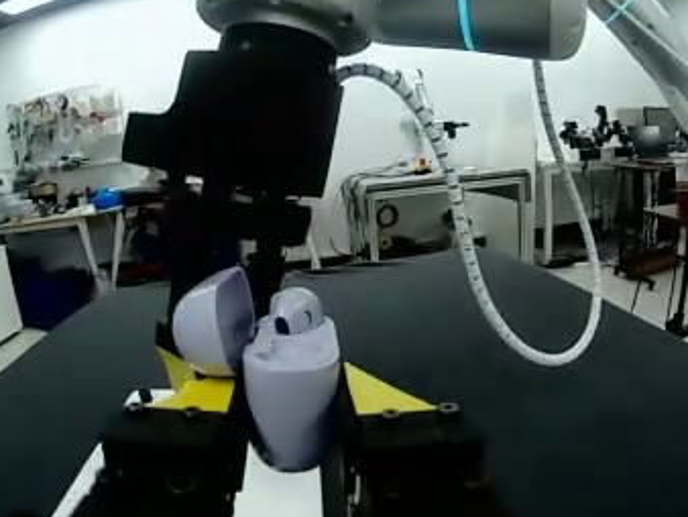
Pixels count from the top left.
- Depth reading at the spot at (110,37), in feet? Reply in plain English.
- The z-distance from the camera to the spot at (110,37) is 8.7ft.
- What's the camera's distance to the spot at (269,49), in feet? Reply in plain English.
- The camera sees the spot at (269,49) at a depth of 0.6ft.
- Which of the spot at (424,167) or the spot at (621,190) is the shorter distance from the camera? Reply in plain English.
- Out of the spot at (424,167) and the spot at (621,190), closest to the camera is the spot at (424,167).
